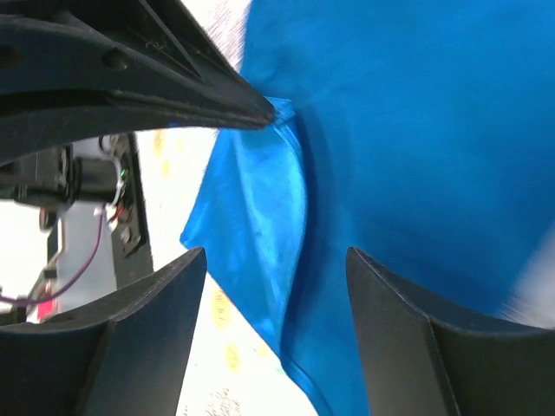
**Question:** Distance of the spot at pixel (448, 254) from the lens? Answer in a sentence.
**Answer:** I'd estimate 6.2 inches.

**Question:** How far is the spot at pixel (517, 268) to the spot at pixel (179, 90)? Tell me briefly.
**Answer:** About 6.2 inches, straight-line.

**Question:** Let me know the depth of the spot at pixel (517, 268). Answer in a sentence.
**Answer:** The spot at pixel (517, 268) sits about 5.4 inches away.

**Question:** Looking at this photo, what's the depth of the spot at pixel (299, 339)? Answer in a sentence.
**Answer:** The camera is 8.6 inches from the spot at pixel (299, 339).

**Question:** What distance separates the spot at pixel (30, 99) from the spot at pixel (54, 20)? Tell me briefly.
**Answer:** About 1.1 inches apart.

**Question:** Work out how far the spot at pixel (30, 99) is from the camera's viewpoint. Answer in a sentence.
**Answer:** It's roughly 4.5 inches from the lens.

